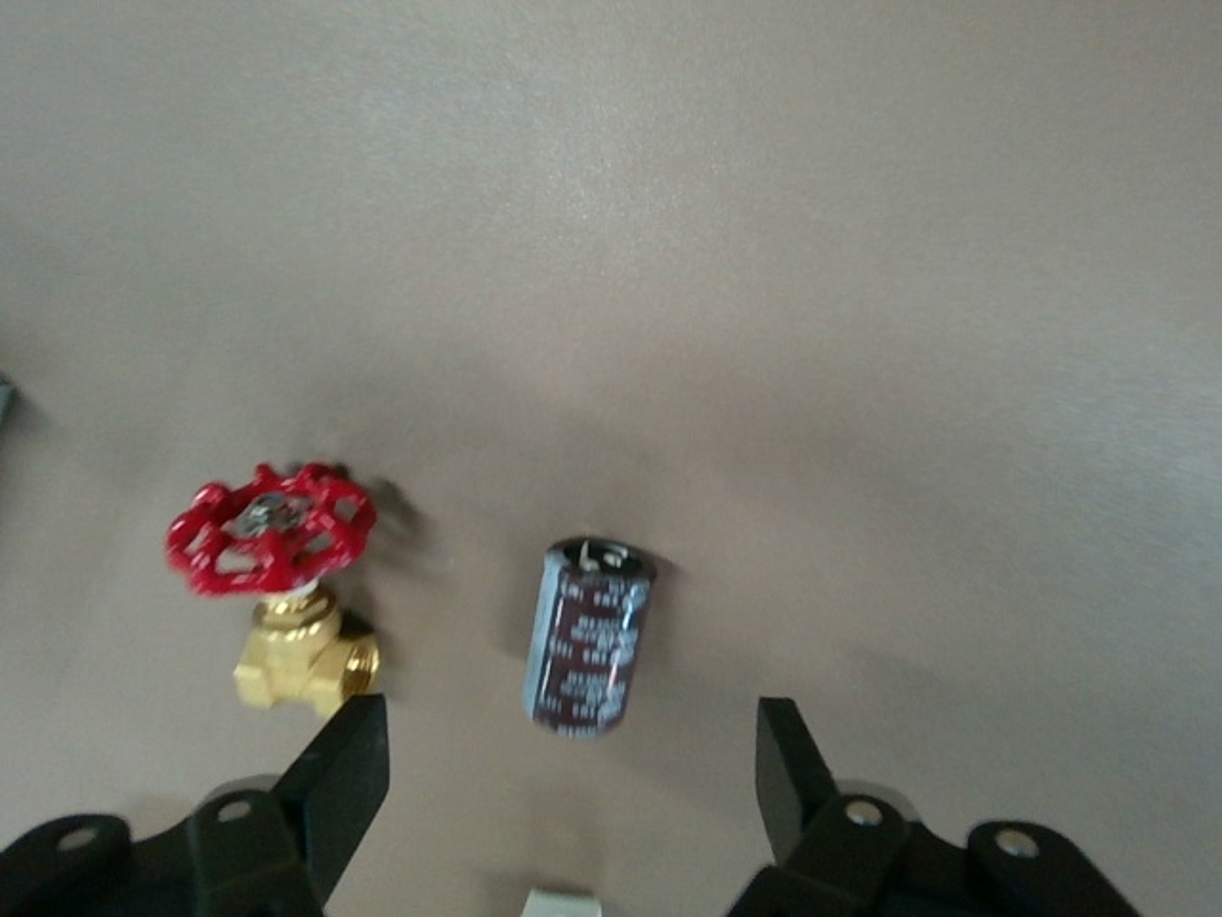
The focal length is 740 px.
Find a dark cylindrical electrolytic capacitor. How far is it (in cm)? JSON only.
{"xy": [596, 587], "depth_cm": 18.6}
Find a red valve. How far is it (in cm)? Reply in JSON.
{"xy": [277, 533], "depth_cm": 18.5}
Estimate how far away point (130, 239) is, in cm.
21.5
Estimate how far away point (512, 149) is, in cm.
19.0
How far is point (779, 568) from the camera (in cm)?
20.5
